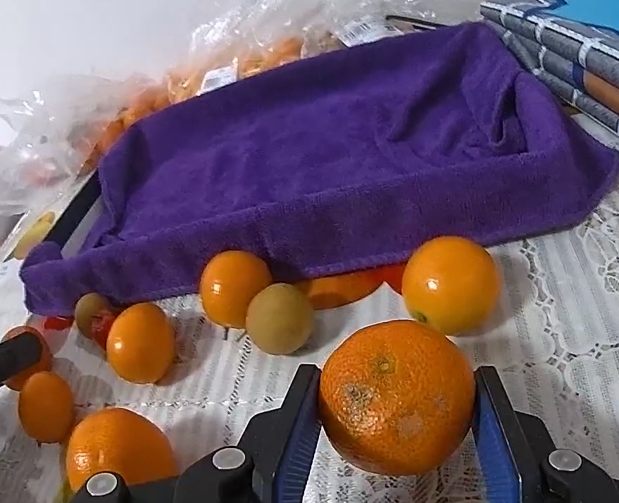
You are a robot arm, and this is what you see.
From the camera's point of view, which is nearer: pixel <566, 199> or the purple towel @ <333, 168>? pixel <566, 199>
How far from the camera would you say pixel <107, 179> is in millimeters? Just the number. 334
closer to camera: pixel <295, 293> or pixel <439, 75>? pixel <295, 293>
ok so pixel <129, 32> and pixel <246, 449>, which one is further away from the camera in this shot pixel <129, 32>
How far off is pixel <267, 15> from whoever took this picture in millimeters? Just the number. 425
